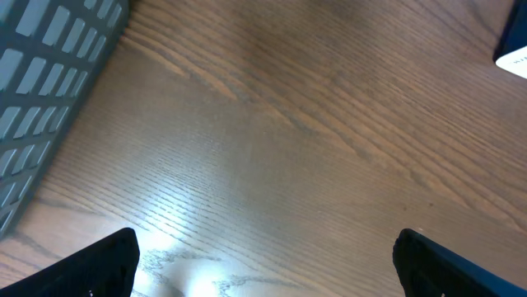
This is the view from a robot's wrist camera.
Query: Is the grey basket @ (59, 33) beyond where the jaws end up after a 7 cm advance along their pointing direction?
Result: Yes.
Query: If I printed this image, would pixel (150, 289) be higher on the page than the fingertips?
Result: No.
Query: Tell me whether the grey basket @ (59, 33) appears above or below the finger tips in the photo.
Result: Above.
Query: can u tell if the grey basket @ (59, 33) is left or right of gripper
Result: Left.
